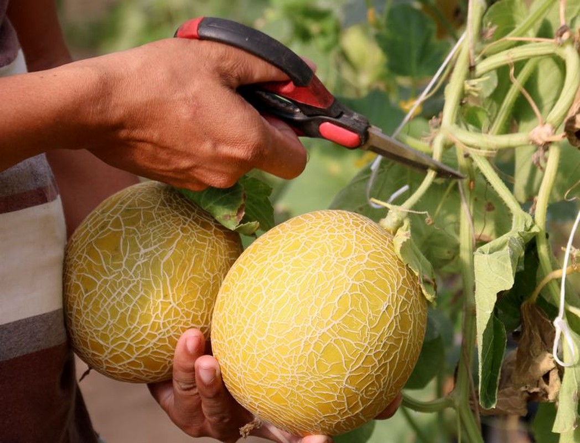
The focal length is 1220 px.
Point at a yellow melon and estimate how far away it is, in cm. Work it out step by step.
Position in the image: (317, 323)
Edge pixels: (278, 426), (363, 217)
Apparent span = sqrt((363 - 278)^2 + (426 - 217)^2) = 226 px
Actual span ≈ 14.4 cm
Distance from the camera = focal length * actual span / apparent span = 1220 * 14.4 / 226 = 77.7 cm
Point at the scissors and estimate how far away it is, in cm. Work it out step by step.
Position in the image: (305, 96)
Edge pixels: (186, 21), (462, 177)
Apparent span = sqrt((462 - 186)^2 + (177 - 21)^2) = 317 px
Actual span ≈ 21.2 cm
Distance from the camera = focal length * actual span / apparent span = 1220 * 21.2 / 317 = 81.6 cm
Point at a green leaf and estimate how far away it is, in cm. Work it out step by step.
Position in the image: (487, 291)
Edge pixels: (482, 405), (520, 215)
Apparent span = sqrt((520 - 482)^2 + (405 - 215)^2) = 194 px
Actual span ≈ 12.3 cm
Distance from the camera = focal length * actual span / apparent span = 1220 * 12.3 / 194 = 77.4 cm
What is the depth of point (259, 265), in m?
0.790
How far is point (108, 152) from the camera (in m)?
0.784
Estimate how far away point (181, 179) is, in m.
0.808
